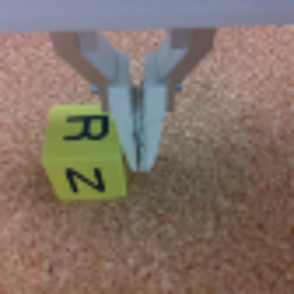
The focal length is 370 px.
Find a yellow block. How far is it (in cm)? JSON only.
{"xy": [82, 159], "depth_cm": 17.1}
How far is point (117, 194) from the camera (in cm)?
18.6
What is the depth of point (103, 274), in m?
0.165
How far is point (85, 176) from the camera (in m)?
0.184
